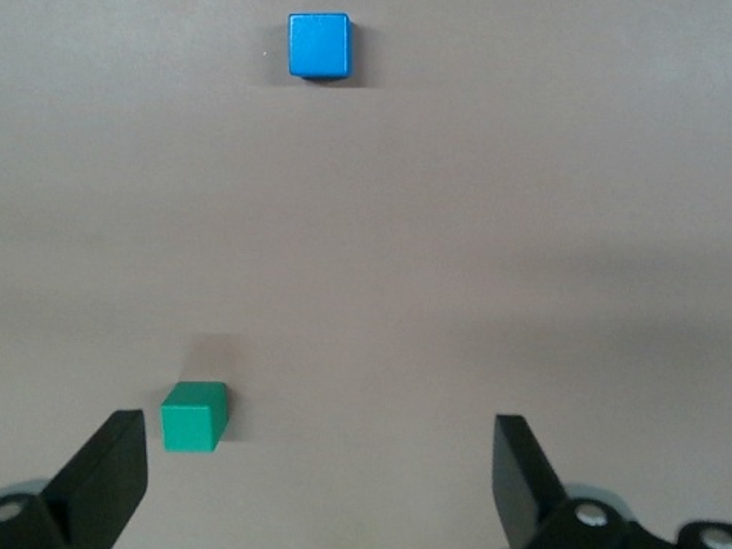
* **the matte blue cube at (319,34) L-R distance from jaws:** 2.4 cm to the left
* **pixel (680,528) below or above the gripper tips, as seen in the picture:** below
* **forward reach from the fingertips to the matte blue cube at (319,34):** 34.6 cm
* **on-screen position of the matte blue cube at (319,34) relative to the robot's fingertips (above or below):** above
